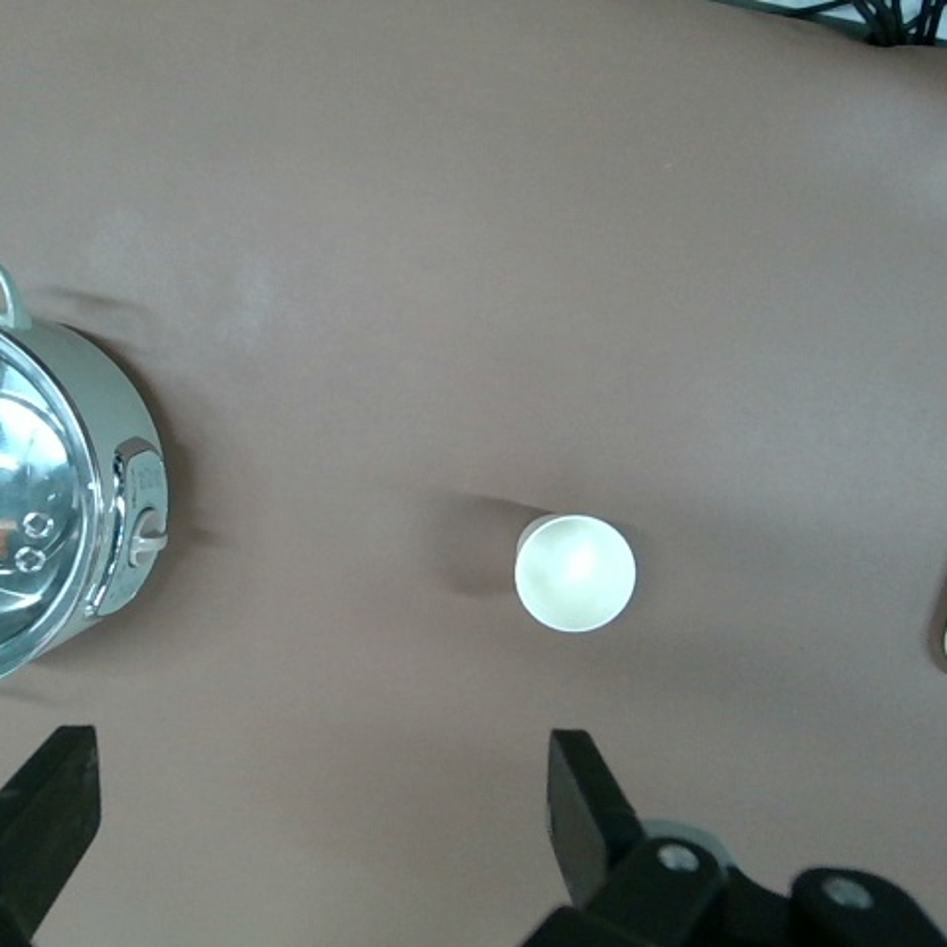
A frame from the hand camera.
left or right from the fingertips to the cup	right
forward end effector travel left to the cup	332 mm
